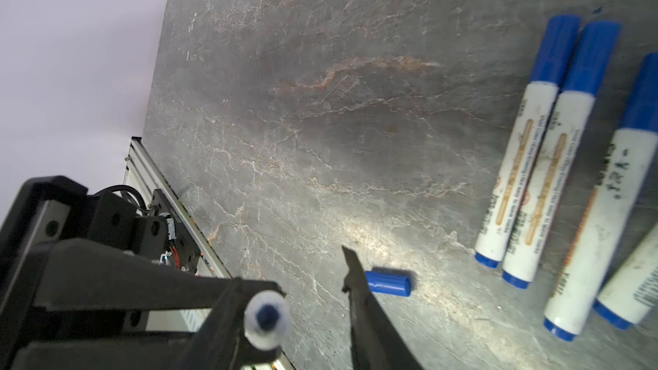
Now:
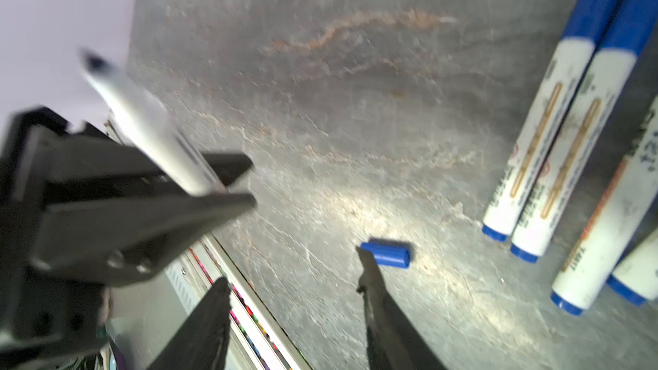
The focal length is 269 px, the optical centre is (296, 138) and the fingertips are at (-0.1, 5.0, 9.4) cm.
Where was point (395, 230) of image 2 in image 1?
[396, 259]
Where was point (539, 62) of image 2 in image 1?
[514, 101]
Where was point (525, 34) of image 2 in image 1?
[499, 76]
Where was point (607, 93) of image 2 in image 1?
[572, 128]
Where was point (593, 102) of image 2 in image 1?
[560, 136]
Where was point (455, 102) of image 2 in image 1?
[443, 136]
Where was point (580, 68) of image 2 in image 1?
[547, 106]
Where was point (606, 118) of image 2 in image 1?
[574, 151]
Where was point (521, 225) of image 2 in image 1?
[509, 251]
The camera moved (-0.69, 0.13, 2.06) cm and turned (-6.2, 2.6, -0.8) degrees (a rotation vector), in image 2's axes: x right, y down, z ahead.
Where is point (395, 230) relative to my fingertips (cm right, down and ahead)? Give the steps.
Match in image 1: (396, 259)
Lens distortion: small
With the camera's turn undone = (396, 259) rotated by (6.2, -2.6, 0.8) degrees = (377, 225)
Shift in x = 377 - 395 = -18 px
Pixels from centre = 377 - 296 = 81 px
Depth = (focal length * move right - pixels from centre * move ahead) / shift = (269 * (-0.69) - 81 * 2.06) / (-18) = (-185.61 - 166.86) / (-18) = -352.47 / (-18) = 19.6 cm
Right of the camera: about 7.2 cm
Down from the camera: about 6.3 cm
Offset = (right, down, depth) - fingertips = (7.2, 6.3, 19.6) - (-0.1, 5.0, 9.4) = (7.3, 1.3, 10.2) cm
Is that point where the fingertips would close? no
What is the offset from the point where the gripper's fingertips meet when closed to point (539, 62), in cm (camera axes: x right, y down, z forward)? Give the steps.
Match in image 1: (514, 101)
Lens distortion: small
With the camera's turn undone = (514, 101) rotated by (6.2, -2.6, 0.8) degrees = (499, 76)
Shift in x = 499 - 539 = -40 px
Pixels from centre = 499 - 296 = 203 px
Depth = (focal length * move right - pixels from centre * move ahead) / shift = (269 * (-0.69) - 203 * 2.06) / (-40) = (-185.61 - 418.18) / (-40) = -603.79 / (-40) = 15.1 cm
Right of the camera: about 13.6 cm
Down from the camera: about -4.0 cm
Offset = (right, down, depth) - fingertips = (13.6, -4.0, 15.1) - (-0.1, 5.0, 9.4) = (13.7, -9.0, 5.7) cm
Is that point where the fingertips would close? no
